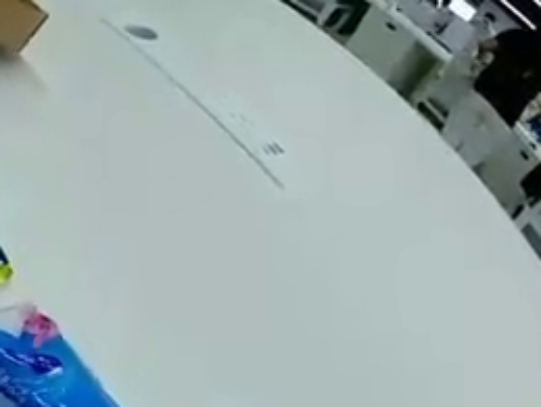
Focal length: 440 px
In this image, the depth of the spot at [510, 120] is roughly 92.3 in.
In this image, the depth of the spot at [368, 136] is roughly 23.4 in.
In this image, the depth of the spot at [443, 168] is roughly 28.3 in.
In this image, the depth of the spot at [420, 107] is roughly 115.7 in.
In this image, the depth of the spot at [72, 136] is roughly 11.2 in.
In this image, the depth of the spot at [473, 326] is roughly 16.3 in.
